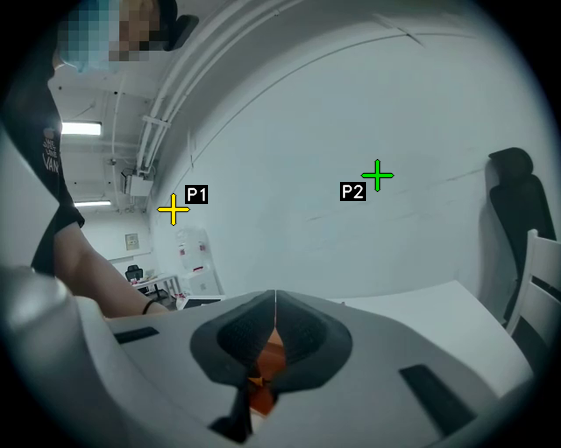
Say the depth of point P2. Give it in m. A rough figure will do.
0.50m.

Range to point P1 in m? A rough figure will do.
1.74m.

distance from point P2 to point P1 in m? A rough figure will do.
2.44m.

